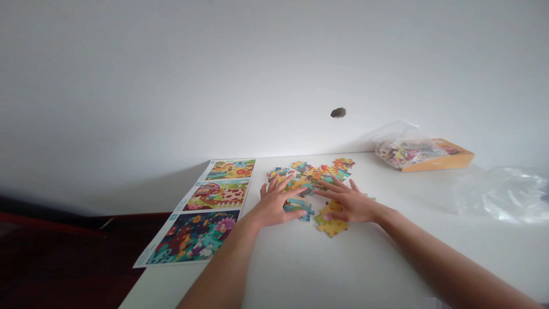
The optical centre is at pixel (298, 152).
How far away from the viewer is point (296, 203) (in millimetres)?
346

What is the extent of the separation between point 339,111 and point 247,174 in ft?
1.294

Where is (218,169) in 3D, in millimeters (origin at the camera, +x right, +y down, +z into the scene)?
(-283, 82, 475)

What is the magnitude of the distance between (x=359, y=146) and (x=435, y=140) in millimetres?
257

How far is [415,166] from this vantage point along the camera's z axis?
0.418m

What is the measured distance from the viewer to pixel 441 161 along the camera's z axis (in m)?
0.413

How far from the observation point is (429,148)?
1.284 ft

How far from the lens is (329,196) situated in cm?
32.6

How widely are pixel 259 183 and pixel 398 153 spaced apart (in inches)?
17.11

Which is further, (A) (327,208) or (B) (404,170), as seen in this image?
(B) (404,170)

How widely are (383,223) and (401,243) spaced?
0.043 meters

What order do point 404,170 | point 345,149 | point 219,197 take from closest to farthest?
point 219,197 < point 404,170 < point 345,149

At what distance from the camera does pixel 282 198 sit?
0.994 feet

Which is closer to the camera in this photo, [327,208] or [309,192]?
[327,208]

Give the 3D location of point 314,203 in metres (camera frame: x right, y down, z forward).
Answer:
(0.044, 0.176, 0.349)

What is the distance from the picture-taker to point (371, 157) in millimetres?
487

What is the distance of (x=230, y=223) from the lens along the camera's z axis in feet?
1.030

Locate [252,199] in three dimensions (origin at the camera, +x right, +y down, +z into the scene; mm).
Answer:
(-124, 171, 363)

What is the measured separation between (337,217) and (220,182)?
36.0 cm

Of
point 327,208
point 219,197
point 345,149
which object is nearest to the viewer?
point 327,208

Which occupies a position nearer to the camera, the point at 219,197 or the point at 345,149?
the point at 219,197

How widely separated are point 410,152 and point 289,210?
1.345 ft

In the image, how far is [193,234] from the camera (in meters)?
0.297
